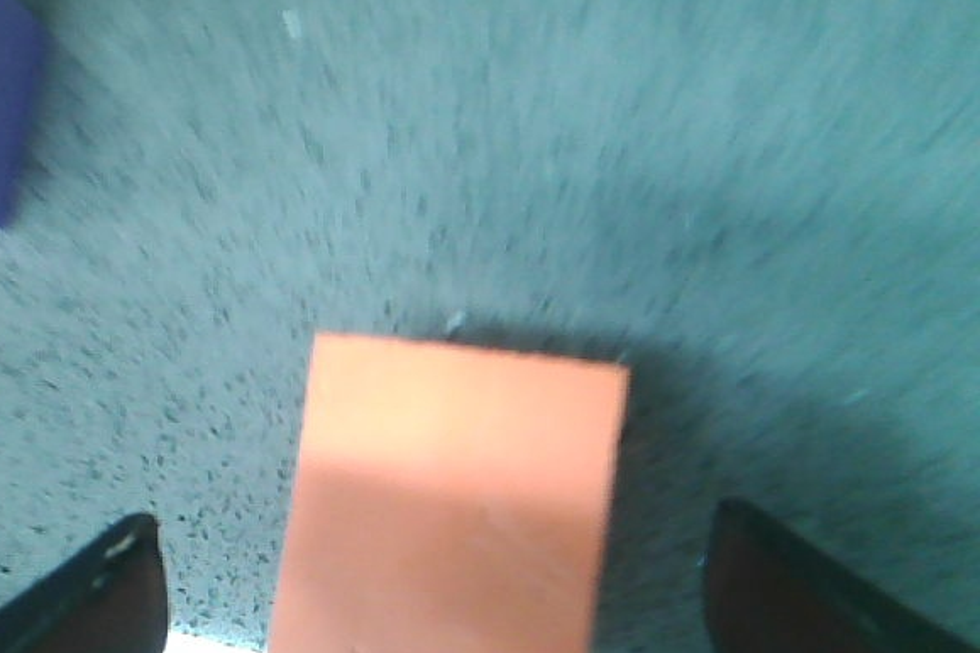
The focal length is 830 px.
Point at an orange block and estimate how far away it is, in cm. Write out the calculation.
Location: (444, 547)
Edge pixels: (294, 500), (602, 543)
Size in the image = sqrt((602 - 294)^2 + (543 - 500)^2) = 311 px
Physical size: about 5.8 cm
Depth = focal length * physical size / size in the image = 830 * 5.8 / 311 = 15.5 cm
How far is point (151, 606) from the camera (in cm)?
10.4
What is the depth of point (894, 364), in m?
0.206
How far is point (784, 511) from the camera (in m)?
0.203
